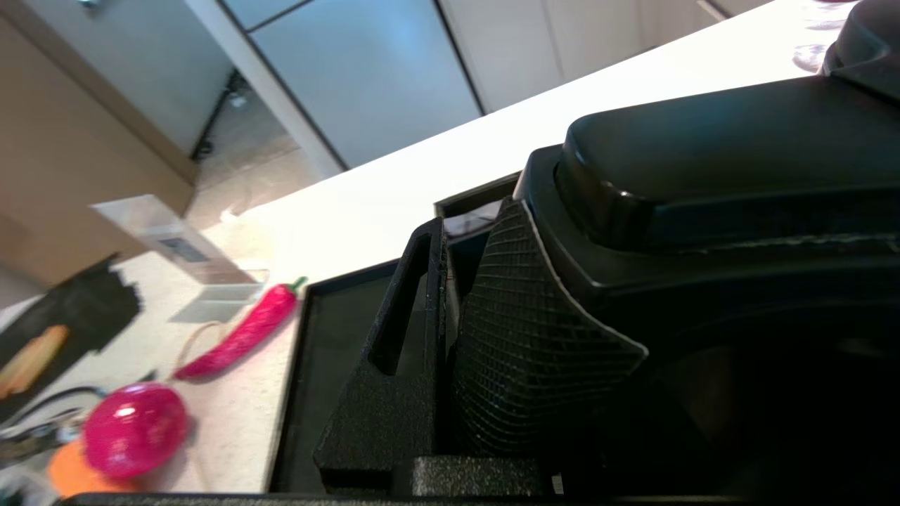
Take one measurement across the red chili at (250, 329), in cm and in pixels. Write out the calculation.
Physical span ≈ 15.1 cm
Edge pixels: (194, 379), (302, 284)
Apparent span = √((302 − 194)² + (379 − 284)²) = 144 px
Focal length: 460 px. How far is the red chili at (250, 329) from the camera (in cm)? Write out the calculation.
Depth = focal length × physical span ÷ apparent span = 460 × 15.1 ÷ 144 = 48.2 cm
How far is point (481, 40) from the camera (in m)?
1.691
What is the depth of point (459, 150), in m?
0.563
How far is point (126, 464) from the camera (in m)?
0.382
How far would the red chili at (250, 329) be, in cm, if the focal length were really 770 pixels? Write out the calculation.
Depth = focal length × physical span ÷ apparent span = 770 × 15.1 ÷ 144 = 80.7 cm
